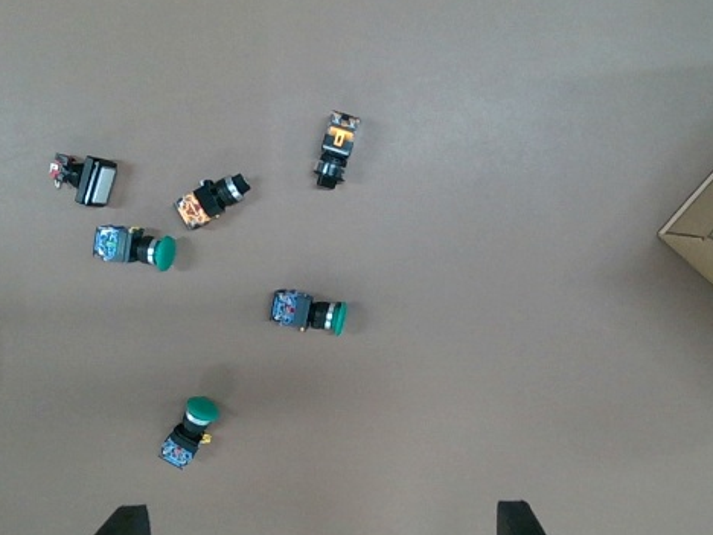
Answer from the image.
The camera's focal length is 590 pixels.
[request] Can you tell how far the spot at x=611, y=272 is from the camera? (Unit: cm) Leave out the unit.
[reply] 64.7
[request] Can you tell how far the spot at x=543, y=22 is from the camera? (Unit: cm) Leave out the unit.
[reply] 61.6
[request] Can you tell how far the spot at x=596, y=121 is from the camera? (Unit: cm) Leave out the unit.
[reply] 62.7
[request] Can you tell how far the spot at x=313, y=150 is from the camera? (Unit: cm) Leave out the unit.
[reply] 63.7
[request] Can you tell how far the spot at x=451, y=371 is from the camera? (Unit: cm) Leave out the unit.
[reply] 66.5
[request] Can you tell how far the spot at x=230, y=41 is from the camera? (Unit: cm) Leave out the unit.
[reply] 62.5
